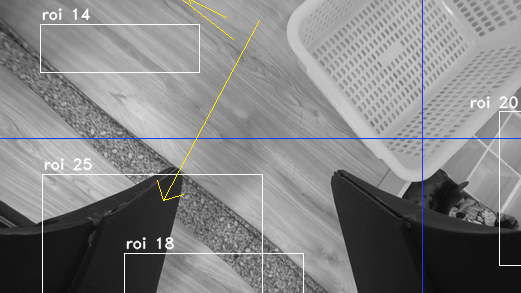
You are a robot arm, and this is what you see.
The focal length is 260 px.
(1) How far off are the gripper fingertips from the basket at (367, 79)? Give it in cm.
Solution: I estimate 35.1 centimetres.
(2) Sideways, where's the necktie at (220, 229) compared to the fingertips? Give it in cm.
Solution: Approximately 5.3 centimetres to the left.
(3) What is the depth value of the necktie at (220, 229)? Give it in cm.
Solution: Estimated at 38.2 centimetres.
